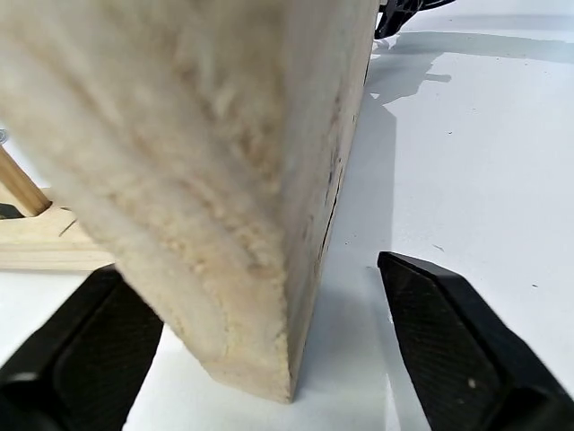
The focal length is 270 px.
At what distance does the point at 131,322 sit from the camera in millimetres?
67

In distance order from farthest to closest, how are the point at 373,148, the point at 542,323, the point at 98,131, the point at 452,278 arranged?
the point at 373,148
the point at 542,323
the point at 452,278
the point at 98,131

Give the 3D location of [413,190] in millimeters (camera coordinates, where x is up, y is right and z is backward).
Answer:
(24, 68, -146)

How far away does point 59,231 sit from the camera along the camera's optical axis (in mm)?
120

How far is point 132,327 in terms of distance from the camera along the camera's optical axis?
0.068 meters

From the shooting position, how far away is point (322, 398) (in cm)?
8.6

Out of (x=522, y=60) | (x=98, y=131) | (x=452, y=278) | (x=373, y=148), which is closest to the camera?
(x=98, y=131)

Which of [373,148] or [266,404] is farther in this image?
[373,148]

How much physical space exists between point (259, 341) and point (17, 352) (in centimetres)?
4.6

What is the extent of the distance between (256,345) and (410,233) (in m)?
0.095

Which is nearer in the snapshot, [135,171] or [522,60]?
[135,171]

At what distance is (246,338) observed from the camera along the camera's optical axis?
0.201ft

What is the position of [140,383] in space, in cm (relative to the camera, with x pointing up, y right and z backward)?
(-3.9, -3.9, -7.2)

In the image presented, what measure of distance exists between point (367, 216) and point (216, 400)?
10.1 cm

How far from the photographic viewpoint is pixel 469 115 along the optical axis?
0.191 meters

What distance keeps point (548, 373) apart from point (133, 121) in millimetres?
86

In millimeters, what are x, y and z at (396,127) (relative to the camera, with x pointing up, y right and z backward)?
(76, 77, -190)

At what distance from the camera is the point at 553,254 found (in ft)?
0.367

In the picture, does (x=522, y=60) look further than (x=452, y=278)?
Yes

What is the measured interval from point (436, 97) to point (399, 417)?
0.224 metres

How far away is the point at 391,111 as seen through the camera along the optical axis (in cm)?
20.3

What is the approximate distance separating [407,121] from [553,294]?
13.9 centimetres

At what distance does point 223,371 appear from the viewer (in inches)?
3.28
